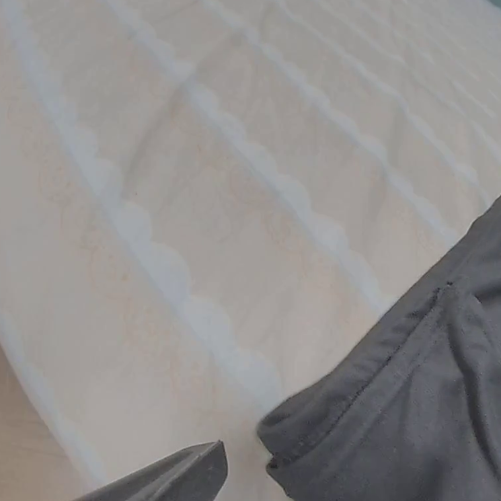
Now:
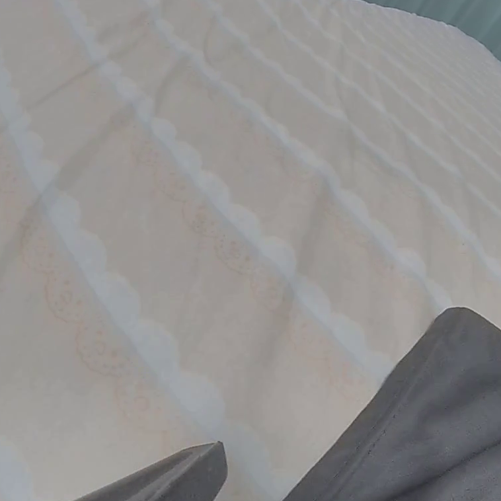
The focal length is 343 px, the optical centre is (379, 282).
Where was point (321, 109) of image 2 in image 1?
[385, 54]
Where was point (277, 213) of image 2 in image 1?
[367, 122]
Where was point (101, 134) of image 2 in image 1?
[222, 48]
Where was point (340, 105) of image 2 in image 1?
[399, 53]
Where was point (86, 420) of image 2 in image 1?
[239, 238]
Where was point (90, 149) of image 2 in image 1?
[216, 57]
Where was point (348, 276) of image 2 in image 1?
[423, 174]
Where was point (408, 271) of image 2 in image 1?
[465, 180]
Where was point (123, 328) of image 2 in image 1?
[265, 179]
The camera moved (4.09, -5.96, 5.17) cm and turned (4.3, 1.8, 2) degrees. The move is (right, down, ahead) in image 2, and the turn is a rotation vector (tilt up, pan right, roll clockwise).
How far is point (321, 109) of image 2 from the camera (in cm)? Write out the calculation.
Match in image 1: (385, 54)
Lens distortion: too large to triangulate
Estimated depth ≈ 28.7 cm
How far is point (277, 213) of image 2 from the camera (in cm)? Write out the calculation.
Match in image 1: (367, 122)
Lens distortion: too large to triangulate
Estimated depth ≈ 19.9 cm
